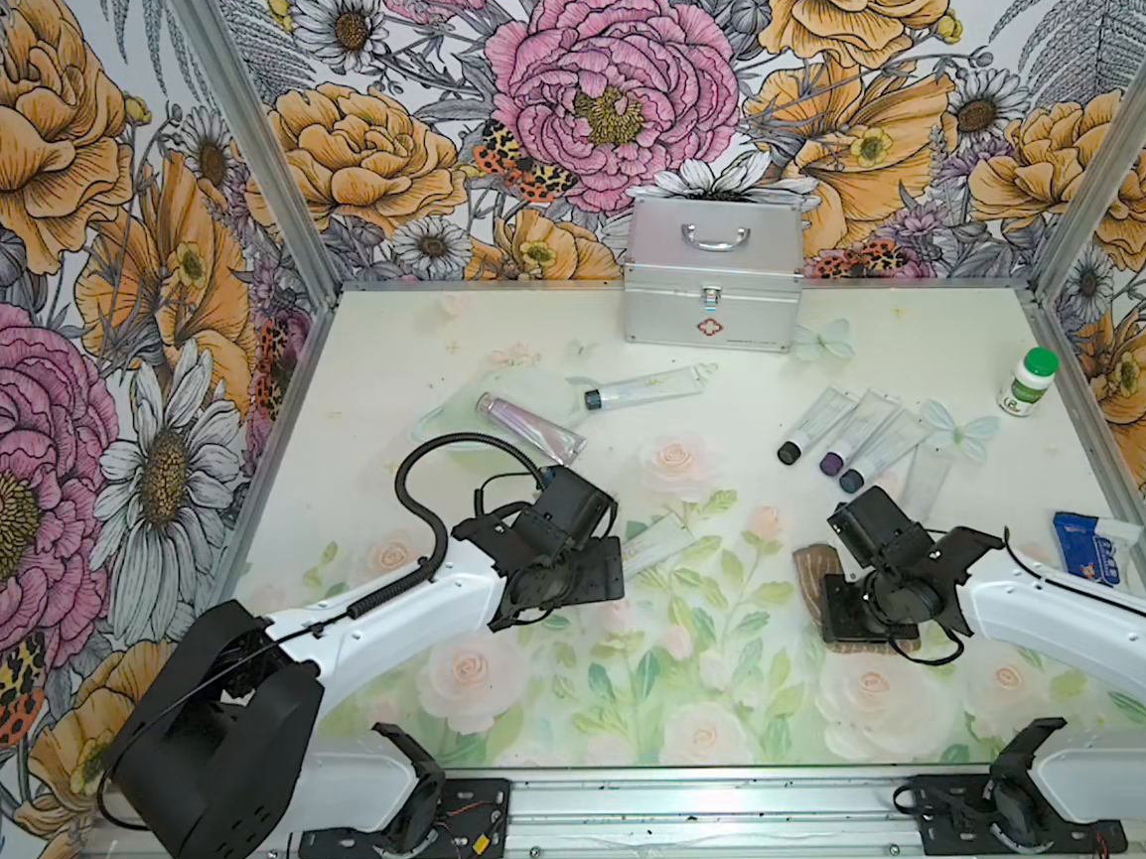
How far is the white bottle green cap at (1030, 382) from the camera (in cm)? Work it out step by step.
Endpoints: (1010, 414), (1051, 349)
Real size ≈ 10.8 cm
Size in pixels = √((1051 − 1010)² + (414 − 349)²) = 77 px
Focal length ≈ 750 px
Distance from the camera = focal length × real size ÷ size in pixels = 750 × 10.8 ÷ 77 = 105.2 cm
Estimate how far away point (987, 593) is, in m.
0.588
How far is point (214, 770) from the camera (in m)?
0.421
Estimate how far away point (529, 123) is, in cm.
105.2
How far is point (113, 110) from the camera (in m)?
0.788
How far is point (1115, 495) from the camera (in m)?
1.016
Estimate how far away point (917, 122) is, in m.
1.049
